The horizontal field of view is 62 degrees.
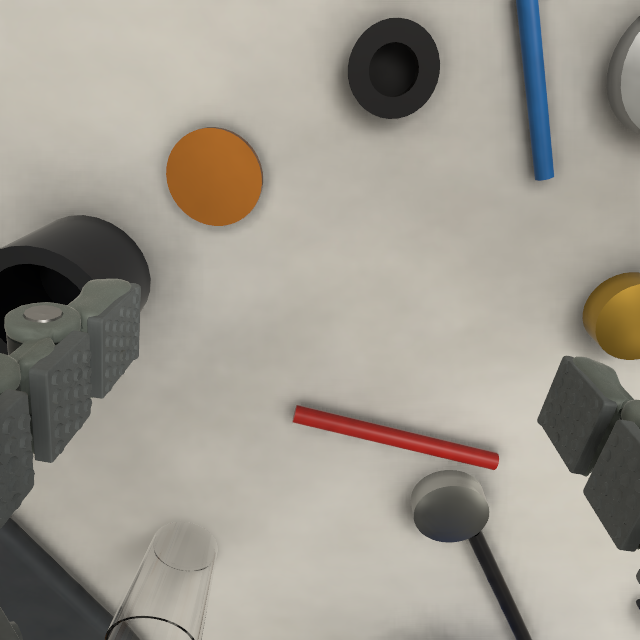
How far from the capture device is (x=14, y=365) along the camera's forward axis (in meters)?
0.098

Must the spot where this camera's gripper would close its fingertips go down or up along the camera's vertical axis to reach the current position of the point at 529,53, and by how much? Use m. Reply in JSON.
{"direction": "up", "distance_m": 0.137}

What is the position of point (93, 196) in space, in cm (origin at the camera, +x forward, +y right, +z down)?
(30.0, -12.8, -7.0)

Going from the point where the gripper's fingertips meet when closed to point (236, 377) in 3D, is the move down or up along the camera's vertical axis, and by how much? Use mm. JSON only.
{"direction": "down", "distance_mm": 28}

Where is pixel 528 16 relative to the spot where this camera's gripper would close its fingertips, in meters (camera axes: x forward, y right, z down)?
(0.098, 0.089, -0.151)

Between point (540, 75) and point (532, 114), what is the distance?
18 mm

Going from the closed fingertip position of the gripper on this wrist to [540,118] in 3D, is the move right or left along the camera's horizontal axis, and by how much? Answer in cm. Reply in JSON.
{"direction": "right", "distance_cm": 10.2}

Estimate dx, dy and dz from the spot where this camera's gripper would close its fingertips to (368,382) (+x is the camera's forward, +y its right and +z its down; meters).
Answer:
(0.195, 0.024, 0.031)

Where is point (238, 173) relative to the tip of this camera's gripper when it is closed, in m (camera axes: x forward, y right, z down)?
(0.136, -0.052, -0.089)

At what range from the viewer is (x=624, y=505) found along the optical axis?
11.3 cm

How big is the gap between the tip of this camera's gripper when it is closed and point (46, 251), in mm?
176

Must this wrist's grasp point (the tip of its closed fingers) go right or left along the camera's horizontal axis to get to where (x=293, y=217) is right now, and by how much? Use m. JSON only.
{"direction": "left", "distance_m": 0.023}

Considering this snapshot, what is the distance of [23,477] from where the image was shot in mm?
97

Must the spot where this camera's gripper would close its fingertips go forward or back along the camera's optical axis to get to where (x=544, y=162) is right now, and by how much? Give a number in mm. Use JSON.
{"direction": "forward", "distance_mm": 125}

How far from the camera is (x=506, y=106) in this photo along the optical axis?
0.893 ft

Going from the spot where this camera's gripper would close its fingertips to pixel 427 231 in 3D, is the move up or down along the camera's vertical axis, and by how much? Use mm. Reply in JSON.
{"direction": "up", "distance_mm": 60}

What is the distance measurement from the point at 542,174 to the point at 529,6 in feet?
0.257

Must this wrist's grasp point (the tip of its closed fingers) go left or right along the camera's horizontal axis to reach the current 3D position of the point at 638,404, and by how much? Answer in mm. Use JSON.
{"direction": "right", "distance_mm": 67}

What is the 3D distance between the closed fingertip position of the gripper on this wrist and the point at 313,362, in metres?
0.191
